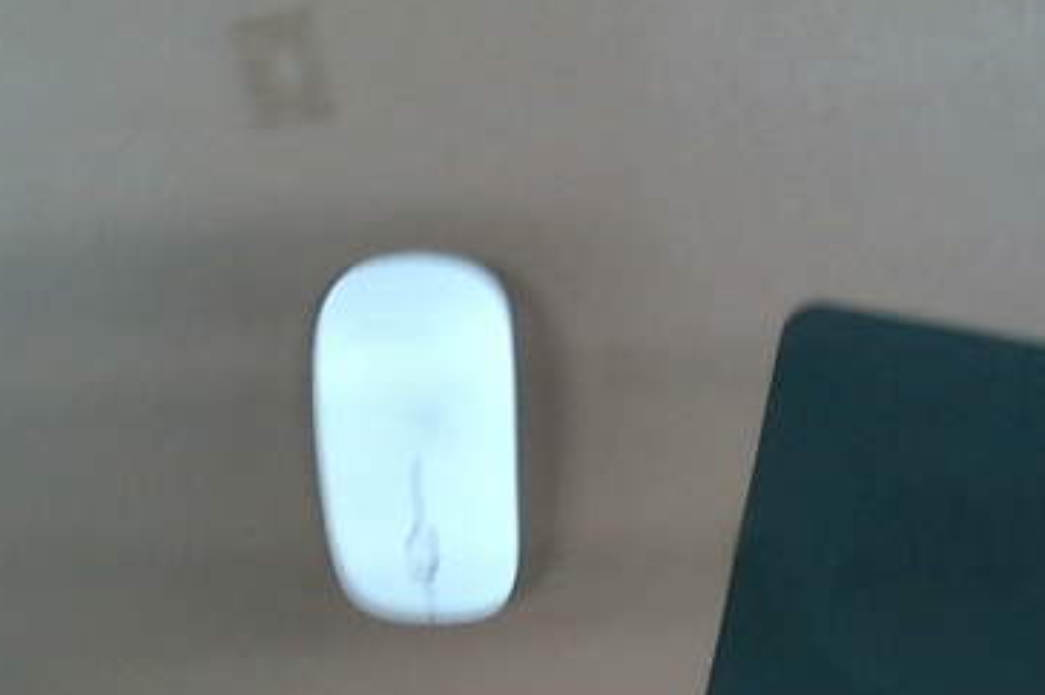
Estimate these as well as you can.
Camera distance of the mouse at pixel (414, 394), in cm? approx. 32.7 cm
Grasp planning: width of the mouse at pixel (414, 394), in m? approx. 0.060 m
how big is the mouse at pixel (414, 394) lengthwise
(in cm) approx. 11.6 cm
